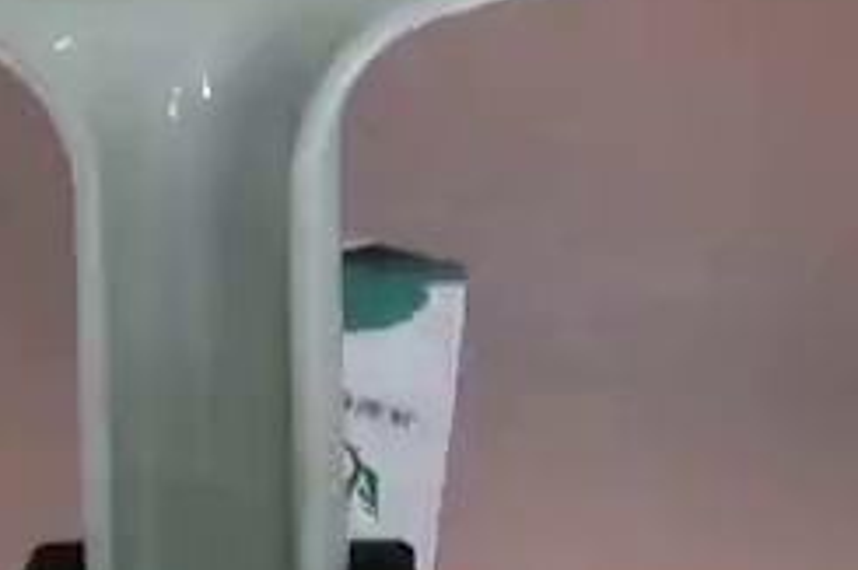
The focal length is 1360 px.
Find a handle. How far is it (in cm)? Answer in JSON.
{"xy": [197, 124], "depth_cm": 14.8}
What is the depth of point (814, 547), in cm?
58.8
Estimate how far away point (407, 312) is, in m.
0.504
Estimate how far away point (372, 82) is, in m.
0.477
